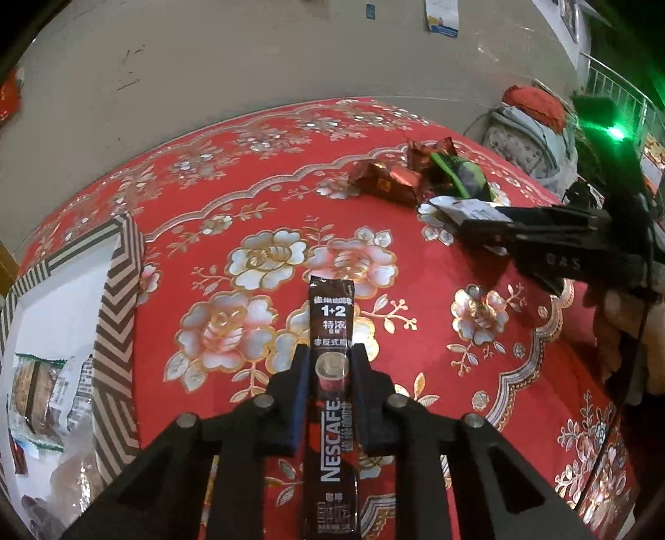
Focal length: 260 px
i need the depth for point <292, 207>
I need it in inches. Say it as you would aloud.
Eight inches
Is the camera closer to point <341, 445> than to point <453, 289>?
Yes
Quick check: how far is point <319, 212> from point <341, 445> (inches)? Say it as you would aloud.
Seven inches
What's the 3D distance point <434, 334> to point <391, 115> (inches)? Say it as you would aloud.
Eighteen inches
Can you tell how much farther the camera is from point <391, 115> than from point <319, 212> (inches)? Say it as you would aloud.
Eight inches
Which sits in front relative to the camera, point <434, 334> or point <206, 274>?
Point <434, 334>
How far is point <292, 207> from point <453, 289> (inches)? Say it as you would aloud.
Six inches
